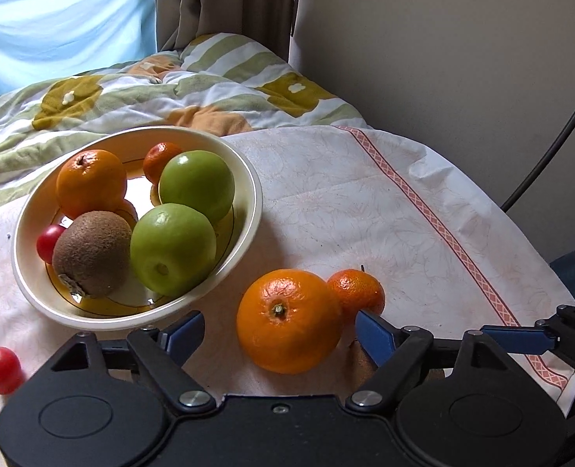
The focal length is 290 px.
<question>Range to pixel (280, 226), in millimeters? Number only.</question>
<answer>238</answer>
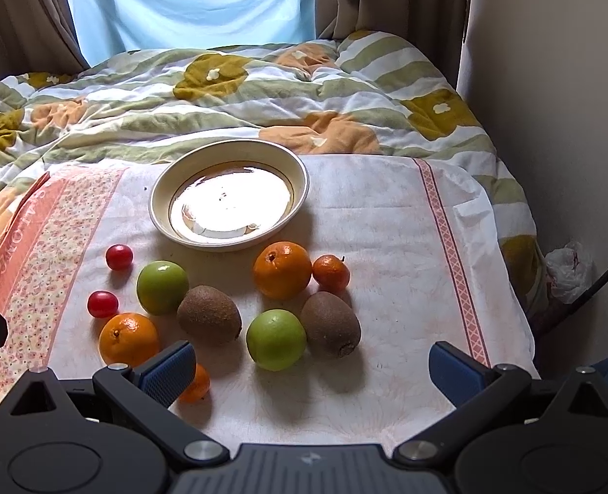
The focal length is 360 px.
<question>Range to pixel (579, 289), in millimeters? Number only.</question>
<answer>670</answer>
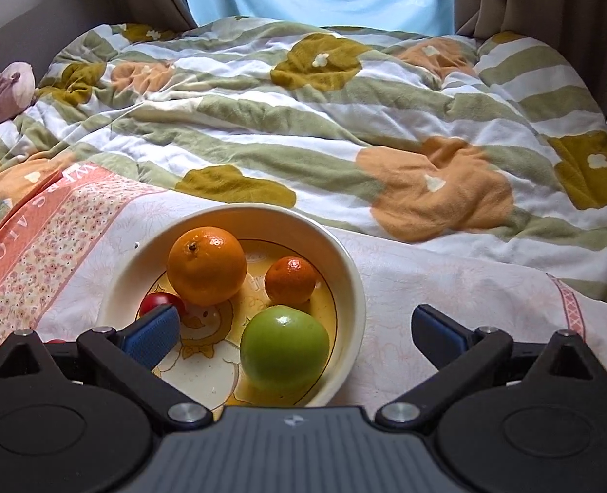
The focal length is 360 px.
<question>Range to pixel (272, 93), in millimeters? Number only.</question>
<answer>829</answer>
